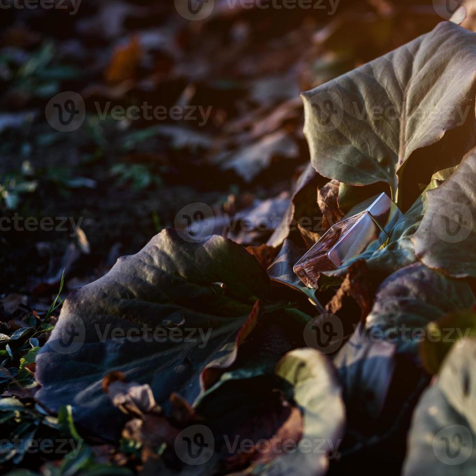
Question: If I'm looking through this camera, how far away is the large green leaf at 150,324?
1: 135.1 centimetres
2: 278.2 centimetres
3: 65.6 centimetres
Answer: 3

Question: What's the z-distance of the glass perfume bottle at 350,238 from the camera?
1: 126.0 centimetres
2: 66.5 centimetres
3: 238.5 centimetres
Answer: 2

